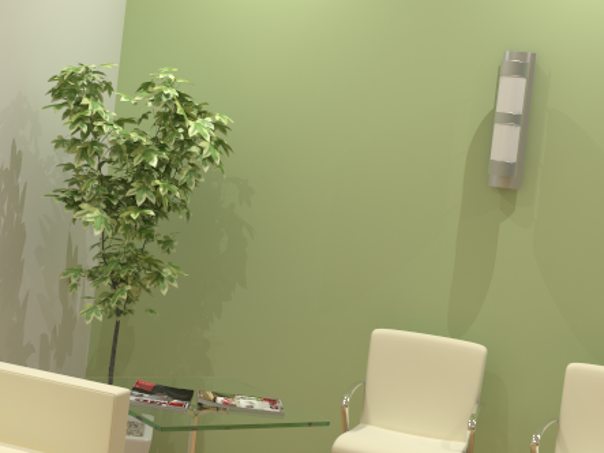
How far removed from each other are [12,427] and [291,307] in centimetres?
178

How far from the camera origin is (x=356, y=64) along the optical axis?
5.46 meters

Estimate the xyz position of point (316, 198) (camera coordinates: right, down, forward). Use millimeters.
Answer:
(66, -128, 5537)

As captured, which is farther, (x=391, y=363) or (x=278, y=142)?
(x=278, y=142)

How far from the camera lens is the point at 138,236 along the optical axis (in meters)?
5.13

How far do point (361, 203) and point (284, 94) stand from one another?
0.62 metres

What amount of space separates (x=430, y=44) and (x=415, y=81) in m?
0.17

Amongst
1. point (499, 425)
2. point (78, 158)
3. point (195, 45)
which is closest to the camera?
point (78, 158)

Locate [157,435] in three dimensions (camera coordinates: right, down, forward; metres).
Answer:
(-0.70, 1.01, 5.83)

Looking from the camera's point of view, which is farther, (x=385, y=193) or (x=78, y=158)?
(x=385, y=193)

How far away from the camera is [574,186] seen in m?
5.16

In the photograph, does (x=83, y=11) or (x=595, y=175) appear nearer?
(x=595, y=175)

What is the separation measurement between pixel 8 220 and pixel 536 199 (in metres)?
2.25

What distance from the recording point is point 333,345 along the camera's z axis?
5527mm

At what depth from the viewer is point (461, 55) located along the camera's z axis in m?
5.30

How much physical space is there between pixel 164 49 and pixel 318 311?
4.78 feet

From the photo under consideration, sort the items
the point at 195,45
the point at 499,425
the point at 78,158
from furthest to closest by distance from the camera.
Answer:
the point at 195,45 > the point at 499,425 > the point at 78,158

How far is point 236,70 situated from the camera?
565 centimetres

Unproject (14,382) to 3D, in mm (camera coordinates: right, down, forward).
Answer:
(-986, 536, 4107)

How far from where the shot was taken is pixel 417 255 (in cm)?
539

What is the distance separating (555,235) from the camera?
204 inches

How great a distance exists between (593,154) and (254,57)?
159cm

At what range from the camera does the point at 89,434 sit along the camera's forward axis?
4.02 metres
